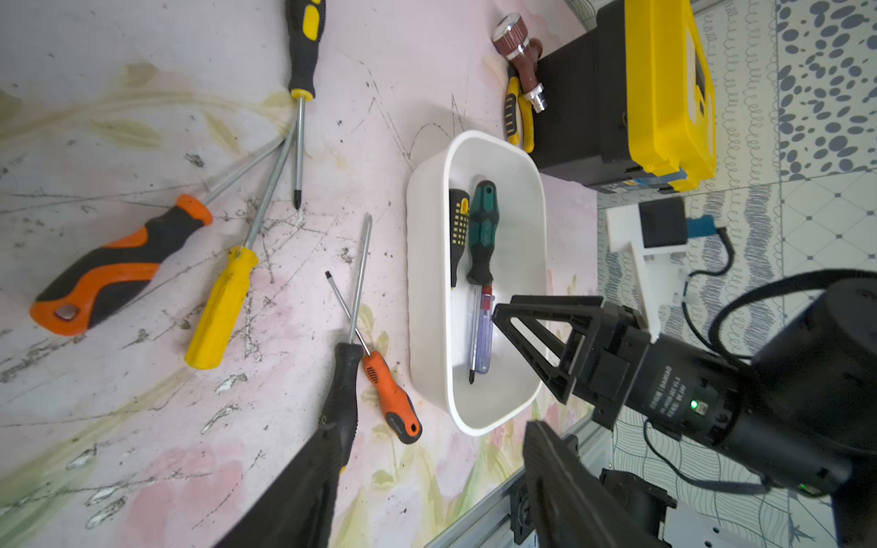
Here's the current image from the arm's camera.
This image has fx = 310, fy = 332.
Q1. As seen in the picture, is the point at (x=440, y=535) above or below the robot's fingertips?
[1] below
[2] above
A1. 1

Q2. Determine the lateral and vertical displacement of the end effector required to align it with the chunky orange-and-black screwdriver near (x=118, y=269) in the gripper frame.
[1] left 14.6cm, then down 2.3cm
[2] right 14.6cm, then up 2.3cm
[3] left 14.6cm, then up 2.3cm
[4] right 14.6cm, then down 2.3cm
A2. 3

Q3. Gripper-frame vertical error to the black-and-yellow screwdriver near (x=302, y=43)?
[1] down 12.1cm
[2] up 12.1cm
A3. 2

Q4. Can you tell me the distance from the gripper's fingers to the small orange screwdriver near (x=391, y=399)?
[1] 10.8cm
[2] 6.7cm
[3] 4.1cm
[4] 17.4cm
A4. 4

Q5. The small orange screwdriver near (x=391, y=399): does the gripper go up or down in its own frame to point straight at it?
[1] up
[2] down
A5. 2

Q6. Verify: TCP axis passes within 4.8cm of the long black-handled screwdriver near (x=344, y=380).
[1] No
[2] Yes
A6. 1

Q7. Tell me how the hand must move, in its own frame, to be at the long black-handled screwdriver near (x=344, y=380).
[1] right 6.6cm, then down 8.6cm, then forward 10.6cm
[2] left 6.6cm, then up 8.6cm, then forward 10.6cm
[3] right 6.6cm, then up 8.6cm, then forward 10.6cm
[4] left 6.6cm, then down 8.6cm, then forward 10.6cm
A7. 4

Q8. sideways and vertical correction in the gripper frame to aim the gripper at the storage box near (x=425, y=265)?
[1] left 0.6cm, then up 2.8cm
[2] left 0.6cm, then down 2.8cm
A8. 2

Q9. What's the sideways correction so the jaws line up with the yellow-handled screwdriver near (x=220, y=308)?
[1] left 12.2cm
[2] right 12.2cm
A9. 1

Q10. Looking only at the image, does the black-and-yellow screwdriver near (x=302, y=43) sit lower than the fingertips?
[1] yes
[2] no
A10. 2

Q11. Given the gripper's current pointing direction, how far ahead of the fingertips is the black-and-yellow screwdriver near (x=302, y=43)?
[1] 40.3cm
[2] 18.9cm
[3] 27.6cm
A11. 2

